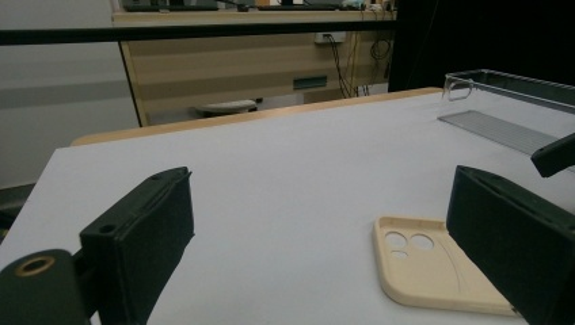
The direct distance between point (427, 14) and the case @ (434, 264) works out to 1.46 m.
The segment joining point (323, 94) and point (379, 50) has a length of 0.41 m.
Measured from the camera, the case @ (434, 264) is 0.22 m away.
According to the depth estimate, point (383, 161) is 0.36 m from the camera.
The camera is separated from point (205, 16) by 1.29 m.
